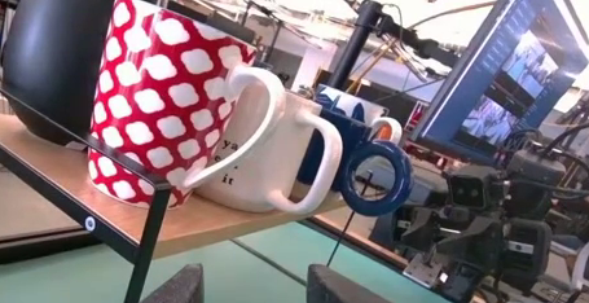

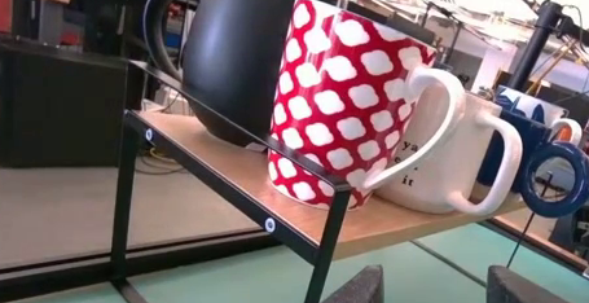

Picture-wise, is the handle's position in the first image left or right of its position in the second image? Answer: Left.
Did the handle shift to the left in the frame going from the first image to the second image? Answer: No.
